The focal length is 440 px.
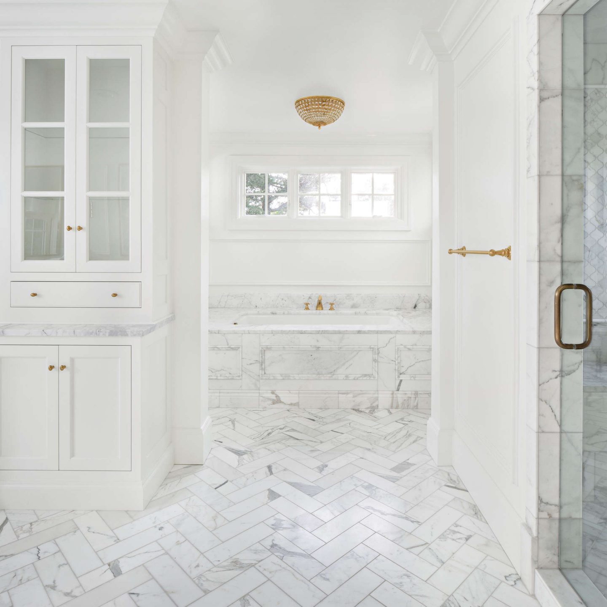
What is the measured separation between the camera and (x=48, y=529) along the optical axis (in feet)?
6.03

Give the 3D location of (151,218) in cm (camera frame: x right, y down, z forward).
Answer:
(-72, -40, 207)

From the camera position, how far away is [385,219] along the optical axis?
455 centimetres

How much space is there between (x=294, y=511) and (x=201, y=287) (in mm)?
1254

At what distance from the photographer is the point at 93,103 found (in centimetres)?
205

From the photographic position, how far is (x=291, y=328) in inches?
134

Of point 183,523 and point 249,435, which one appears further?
point 249,435

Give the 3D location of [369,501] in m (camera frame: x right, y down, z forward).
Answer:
(0.31, 0.93, 2.06)

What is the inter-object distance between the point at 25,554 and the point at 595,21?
8.79 feet

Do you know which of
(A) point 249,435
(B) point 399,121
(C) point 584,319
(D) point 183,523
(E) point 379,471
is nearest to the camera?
(C) point 584,319

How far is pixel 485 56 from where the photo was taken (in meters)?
1.91

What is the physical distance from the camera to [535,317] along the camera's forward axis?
57.9 inches

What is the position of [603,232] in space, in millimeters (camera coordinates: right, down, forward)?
(896, -213, 1306)

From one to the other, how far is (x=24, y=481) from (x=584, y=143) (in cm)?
260

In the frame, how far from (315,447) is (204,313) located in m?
1.06

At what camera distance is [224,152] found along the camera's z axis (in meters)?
4.48

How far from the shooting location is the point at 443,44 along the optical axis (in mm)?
2367

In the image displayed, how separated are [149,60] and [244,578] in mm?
2226

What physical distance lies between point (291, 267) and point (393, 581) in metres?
3.36

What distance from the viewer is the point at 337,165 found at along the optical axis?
451 cm

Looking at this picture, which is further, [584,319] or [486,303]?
[486,303]

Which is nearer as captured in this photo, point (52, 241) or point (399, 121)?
point (52, 241)

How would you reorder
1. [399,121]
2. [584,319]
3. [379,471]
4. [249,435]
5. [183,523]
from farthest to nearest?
[399,121] > [249,435] > [379,471] > [183,523] > [584,319]
